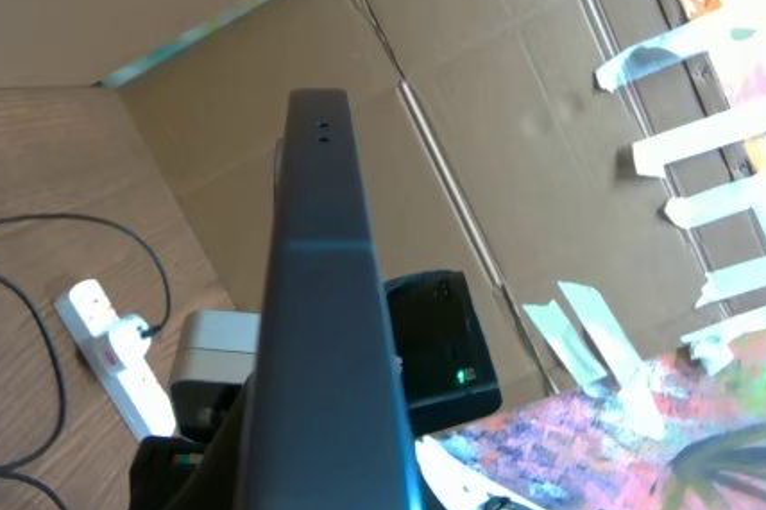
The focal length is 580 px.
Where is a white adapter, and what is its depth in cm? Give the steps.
Location: (110, 339)
Edges: (97, 375), (149, 344)
Size in pixels = √((149 − 97)² + (375 − 344)²) = 61 px
True size ≈ 6.5 cm
Distance = focal length × true size / size in pixels = 580 × 6.5 / 61 = 61.8 cm
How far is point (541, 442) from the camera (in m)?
1.02
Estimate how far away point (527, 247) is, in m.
0.95
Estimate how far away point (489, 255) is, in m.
0.96
